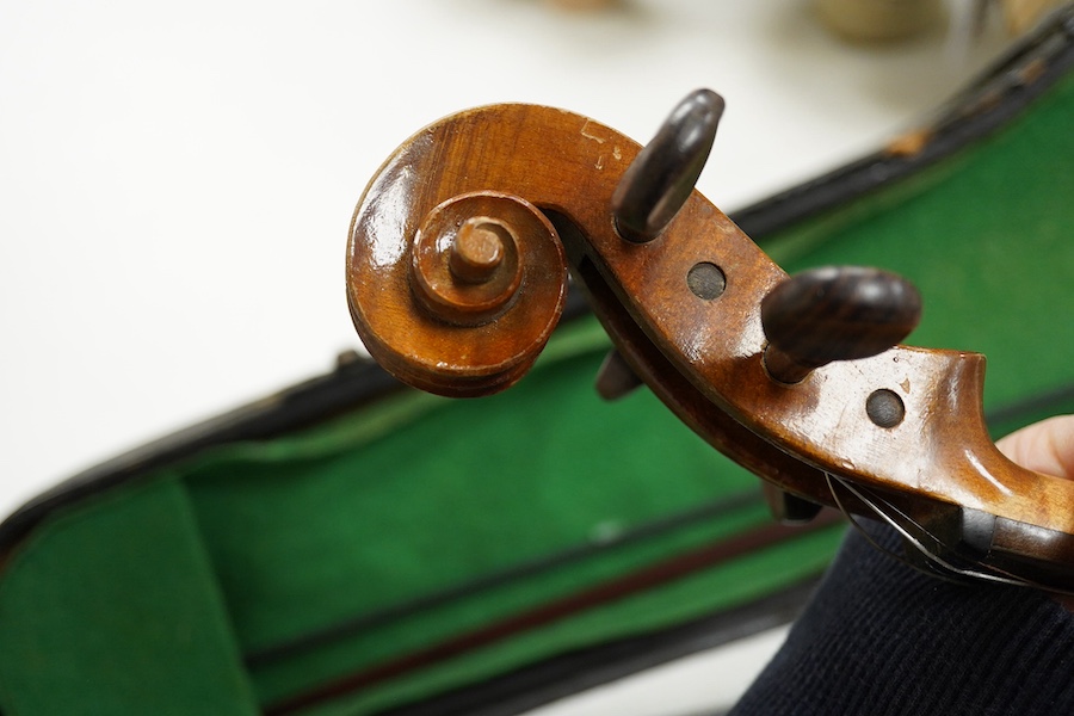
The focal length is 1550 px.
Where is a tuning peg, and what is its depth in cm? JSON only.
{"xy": [835, 318], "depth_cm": 22.6}
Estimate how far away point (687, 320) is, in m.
0.270
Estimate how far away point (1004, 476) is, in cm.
27.3
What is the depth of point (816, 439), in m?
0.266
